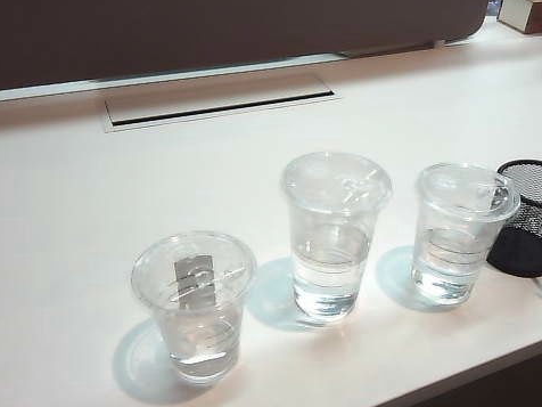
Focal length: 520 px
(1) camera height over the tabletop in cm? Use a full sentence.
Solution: The camera is 39.3 centimeters above the tabletop.
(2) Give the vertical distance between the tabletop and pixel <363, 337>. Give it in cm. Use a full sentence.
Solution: Relative to the tabletop, the height of pixel <363, 337> is 0.0 centimeters.
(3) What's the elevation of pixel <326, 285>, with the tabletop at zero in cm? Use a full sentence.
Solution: Relative to the tabletop, the height of pixel <326, 285> is 5.1 centimeters.
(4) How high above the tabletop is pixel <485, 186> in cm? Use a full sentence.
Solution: Pixel <485, 186> is 12.6 centimeters above the tabletop.
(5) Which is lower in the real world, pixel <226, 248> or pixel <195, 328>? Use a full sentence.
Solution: Of pixel <226, 248> and pixel <195, 328>, pixel <195, 328> is lower.
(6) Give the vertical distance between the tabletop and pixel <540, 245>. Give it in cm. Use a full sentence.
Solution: Measured up from the tabletop, pixel <540, 245> is at 3.7 centimeters.
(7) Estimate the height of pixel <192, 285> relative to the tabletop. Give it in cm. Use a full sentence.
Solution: Pixel <192, 285> is 9.5 centimeters above the tabletop.
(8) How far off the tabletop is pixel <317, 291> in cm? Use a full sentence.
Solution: Pixel <317, 291> is 4.2 centimeters above the tabletop.
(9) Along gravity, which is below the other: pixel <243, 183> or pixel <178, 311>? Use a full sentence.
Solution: The one that's lower is pixel <243, 183>.
